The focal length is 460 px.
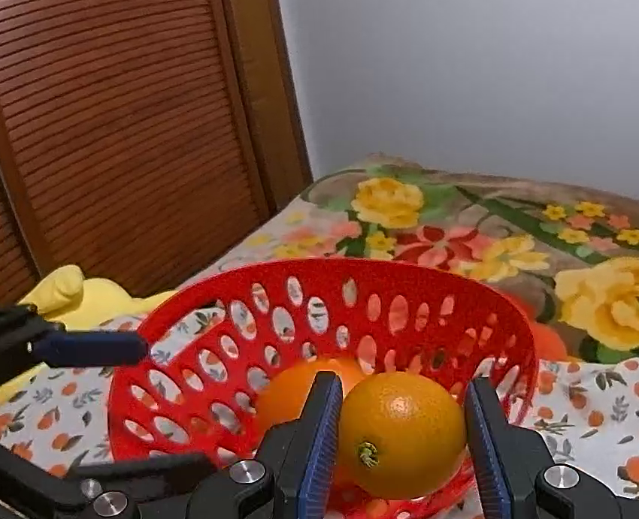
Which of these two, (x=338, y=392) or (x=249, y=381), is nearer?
(x=338, y=392)

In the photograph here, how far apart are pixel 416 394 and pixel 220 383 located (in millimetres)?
233

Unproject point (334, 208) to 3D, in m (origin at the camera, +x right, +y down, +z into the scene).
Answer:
(0.039, -0.141, 1.281)

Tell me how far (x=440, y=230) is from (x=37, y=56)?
3.439 feet

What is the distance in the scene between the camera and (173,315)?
1.011 feet

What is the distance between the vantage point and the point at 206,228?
4.162ft

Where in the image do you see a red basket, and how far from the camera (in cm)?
(167,415), 26.5 cm

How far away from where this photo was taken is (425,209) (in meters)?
1.219

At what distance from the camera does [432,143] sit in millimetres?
2126

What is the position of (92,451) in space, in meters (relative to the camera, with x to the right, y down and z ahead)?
(-0.205, 0.162, 0.345)

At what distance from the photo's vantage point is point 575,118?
1675 mm

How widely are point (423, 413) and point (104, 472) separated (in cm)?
10.2

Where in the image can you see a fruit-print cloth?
(633,430)

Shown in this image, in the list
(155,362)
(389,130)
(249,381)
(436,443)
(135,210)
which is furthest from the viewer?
(389,130)

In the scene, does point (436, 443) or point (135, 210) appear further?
point (135, 210)

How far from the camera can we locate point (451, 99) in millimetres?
1958

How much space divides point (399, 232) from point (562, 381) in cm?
68.6

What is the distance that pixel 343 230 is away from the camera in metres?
1.183

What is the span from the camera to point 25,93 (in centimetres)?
77.7
